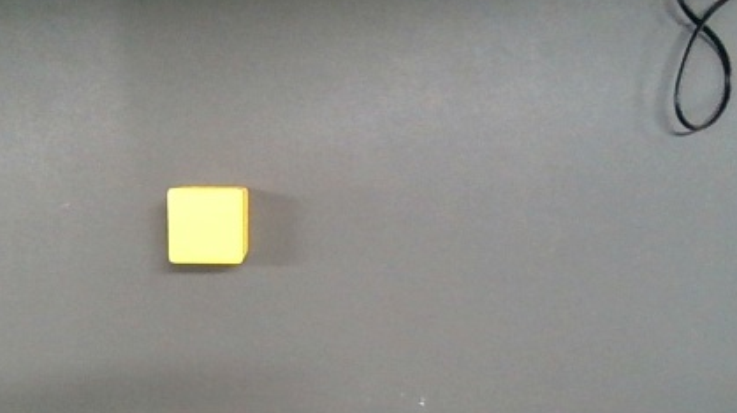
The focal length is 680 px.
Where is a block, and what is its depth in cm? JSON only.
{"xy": [206, 213], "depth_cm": 45.7}
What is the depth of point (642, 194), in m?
0.492
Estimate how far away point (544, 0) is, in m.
0.470
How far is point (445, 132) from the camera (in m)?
0.489
